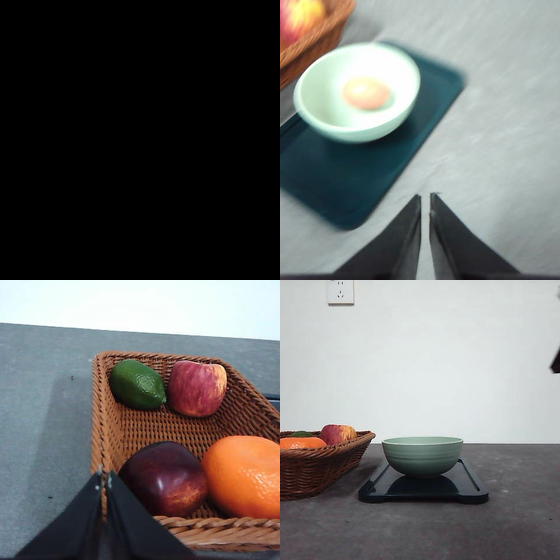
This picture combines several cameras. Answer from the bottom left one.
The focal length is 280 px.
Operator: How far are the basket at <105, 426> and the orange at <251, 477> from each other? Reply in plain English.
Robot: Straight-line distance, the basket at <105, 426> to the orange at <251, 477>: 12.0 cm.
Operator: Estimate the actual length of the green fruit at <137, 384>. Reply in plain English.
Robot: The maximum extent of the green fruit at <137, 384> is roughly 8.2 cm.
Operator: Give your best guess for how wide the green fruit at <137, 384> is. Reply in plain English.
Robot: The true width of the green fruit at <137, 384> is 5.8 cm.
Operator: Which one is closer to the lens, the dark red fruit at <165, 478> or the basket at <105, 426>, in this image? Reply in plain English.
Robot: Weighing the dark red fruit at <165, 478> against the basket at <105, 426> for camera distance, the nearer is the dark red fruit.
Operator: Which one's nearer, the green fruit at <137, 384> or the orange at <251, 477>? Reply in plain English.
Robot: Depth-wise, of the green fruit at <137, 384> and the orange at <251, 477>, the nearer is the orange.
